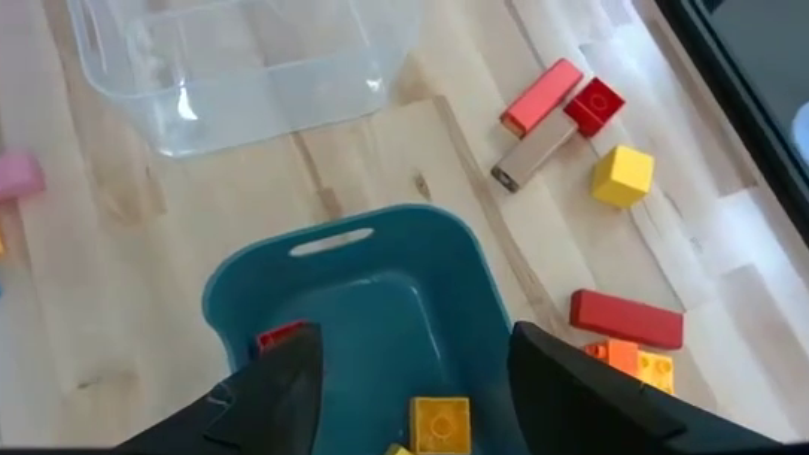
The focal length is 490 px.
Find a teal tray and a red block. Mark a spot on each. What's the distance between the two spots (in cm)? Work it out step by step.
Teal tray: at (377, 275), depth ~ 32.2 cm
Red block: at (626, 319), depth ~ 32.6 cm
Difference in the image plane ~ 17.1 cm
Depth difference = 32.6 - 32.2 = 0.4 cm
Distance = sqrt(difference in the image plane**2 + depth difference**2) = sqrt(17.1**2 + 0.4**2) = 17.1 cm
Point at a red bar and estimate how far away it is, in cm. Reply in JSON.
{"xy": [547, 91], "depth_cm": 37.3}
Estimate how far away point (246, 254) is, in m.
0.240
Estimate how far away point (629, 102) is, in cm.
39.9
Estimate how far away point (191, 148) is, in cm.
33.3
